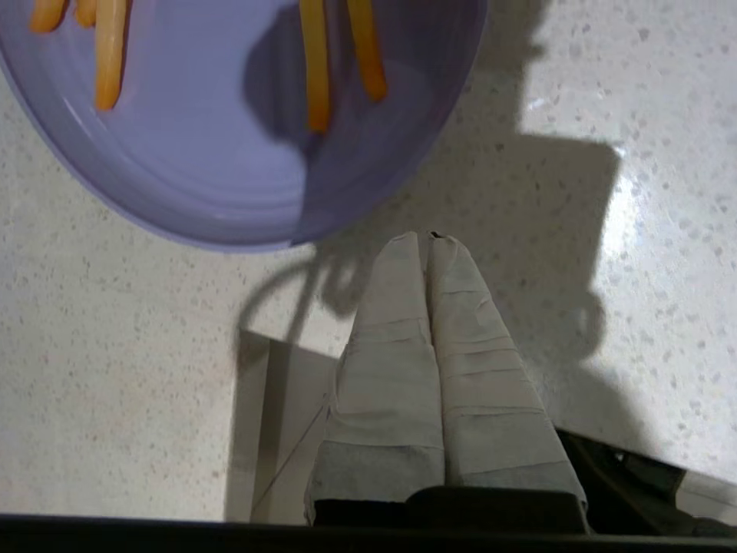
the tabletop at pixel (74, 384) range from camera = 28 cm.
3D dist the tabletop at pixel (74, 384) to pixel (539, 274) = 25 cm.
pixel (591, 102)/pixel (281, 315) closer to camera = Pixel (591, 102).
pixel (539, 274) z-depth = 19 cm.
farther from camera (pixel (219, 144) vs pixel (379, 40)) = Pixel (219, 144).
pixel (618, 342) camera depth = 19 cm.
